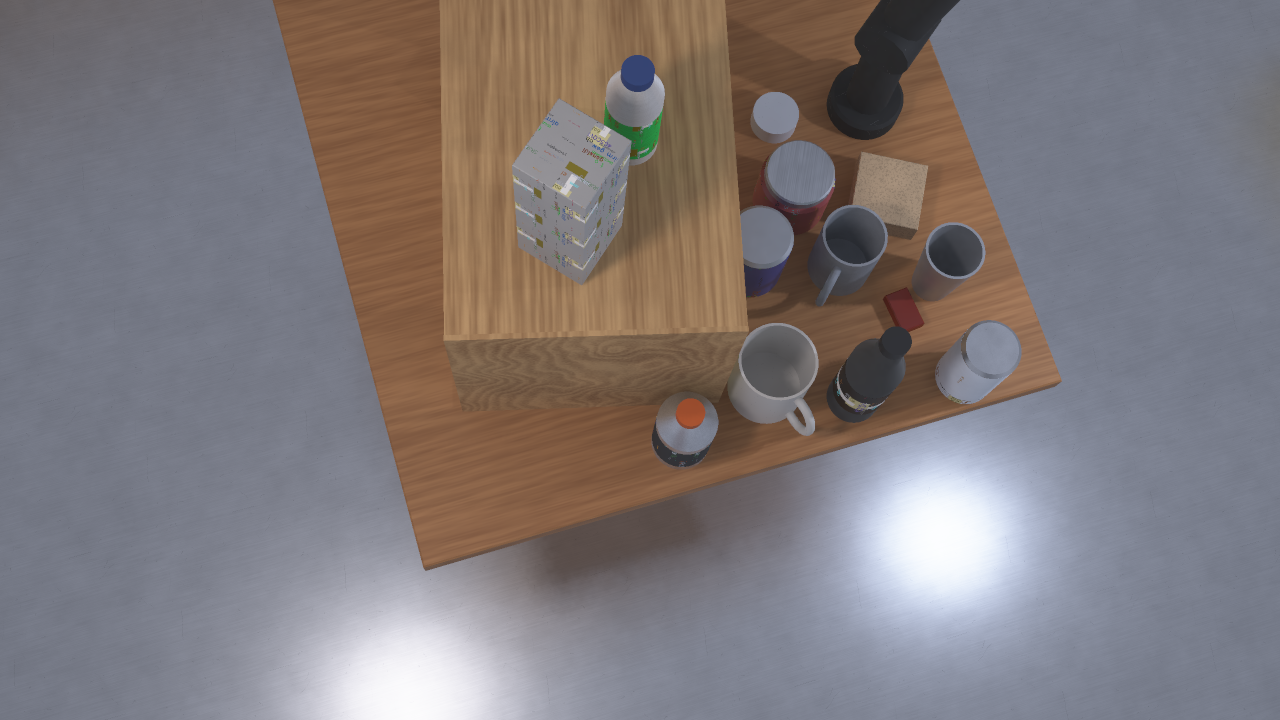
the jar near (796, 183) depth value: 165 cm
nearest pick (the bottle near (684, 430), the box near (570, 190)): The box
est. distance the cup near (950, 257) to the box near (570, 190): 64 cm
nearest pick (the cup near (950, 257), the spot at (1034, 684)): The cup near (950, 257)
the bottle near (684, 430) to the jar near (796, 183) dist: 32 cm
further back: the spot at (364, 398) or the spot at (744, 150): The spot at (364, 398)
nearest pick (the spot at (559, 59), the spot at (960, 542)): The spot at (559, 59)
